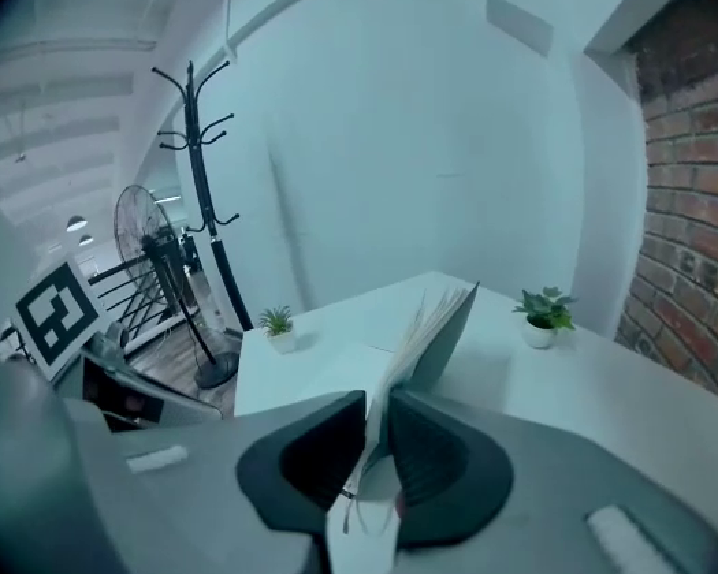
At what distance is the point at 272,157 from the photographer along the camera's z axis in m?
0.885

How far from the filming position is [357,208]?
0.801m

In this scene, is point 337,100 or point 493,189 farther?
point 337,100

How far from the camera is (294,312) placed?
48.66 inches

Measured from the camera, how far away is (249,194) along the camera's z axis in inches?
40.94

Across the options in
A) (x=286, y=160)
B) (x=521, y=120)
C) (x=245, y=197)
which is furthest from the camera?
(x=245, y=197)

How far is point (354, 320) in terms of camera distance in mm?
457

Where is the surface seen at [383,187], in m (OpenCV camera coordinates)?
(0.088, -0.370, 0.722)

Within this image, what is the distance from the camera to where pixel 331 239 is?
35.94 inches

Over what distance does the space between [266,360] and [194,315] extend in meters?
3.077

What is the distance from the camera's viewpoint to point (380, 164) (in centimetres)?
69.2

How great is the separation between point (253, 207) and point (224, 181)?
323mm

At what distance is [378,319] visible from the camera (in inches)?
17.65

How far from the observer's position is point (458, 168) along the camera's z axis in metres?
0.578

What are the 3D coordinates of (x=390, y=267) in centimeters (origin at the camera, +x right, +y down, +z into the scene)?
(12.7, -8.1, 83.0)

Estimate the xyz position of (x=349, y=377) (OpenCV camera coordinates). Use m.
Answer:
(-0.016, 0.137, 0.298)

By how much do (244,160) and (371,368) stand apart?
124.3cm

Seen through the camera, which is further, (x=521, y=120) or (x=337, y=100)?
(x=337, y=100)

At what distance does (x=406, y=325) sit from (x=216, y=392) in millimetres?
1666

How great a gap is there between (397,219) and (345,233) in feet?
0.782

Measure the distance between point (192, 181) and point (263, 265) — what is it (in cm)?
96.6

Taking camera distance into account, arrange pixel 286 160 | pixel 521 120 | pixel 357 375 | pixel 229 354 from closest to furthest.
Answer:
pixel 357 375
pixel 521 120
pixel 286 160
pixel 229 354
